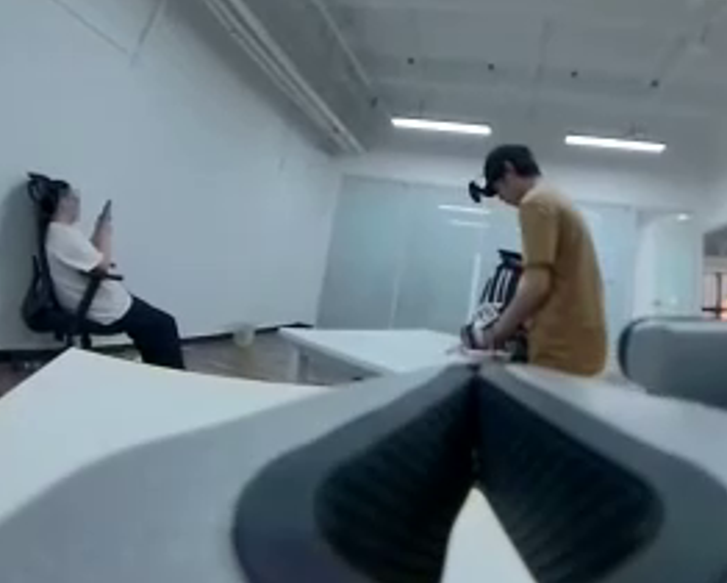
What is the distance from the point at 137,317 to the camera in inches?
95.40

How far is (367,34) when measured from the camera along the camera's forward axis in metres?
4.050

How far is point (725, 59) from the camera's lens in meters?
2.715

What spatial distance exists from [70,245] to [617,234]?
5368 mm

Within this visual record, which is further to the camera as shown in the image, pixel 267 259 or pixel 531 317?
pixel 267 259

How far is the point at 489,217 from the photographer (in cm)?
494.5

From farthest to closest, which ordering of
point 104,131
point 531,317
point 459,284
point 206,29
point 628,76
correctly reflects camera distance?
1. point 459,284
2. point 628,76
3. point 206,29
4. point 104,131
5. point 531,317

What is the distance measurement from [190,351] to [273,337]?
1222 mm

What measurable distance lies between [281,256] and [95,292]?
2849 mm

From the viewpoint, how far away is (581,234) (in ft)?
4.288

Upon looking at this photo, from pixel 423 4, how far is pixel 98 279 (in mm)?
3376

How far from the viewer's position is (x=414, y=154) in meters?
5.358

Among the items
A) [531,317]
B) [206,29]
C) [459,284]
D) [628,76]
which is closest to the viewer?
[531,317]

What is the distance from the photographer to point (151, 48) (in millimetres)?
2594

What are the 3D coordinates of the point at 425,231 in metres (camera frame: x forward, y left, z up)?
(5.245, -0.779, 0.737)

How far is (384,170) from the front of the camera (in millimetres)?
5508

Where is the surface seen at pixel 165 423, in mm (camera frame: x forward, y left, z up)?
(616, 283, -196)

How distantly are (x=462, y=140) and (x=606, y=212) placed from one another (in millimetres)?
2145

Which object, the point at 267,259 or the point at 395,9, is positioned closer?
the point at 395,9

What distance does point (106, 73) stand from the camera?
235.4cm

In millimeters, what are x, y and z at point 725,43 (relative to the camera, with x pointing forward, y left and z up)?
(2483, -3375, 2144)

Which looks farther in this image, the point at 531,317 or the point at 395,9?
the point at 395,9

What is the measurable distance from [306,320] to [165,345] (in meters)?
3.233
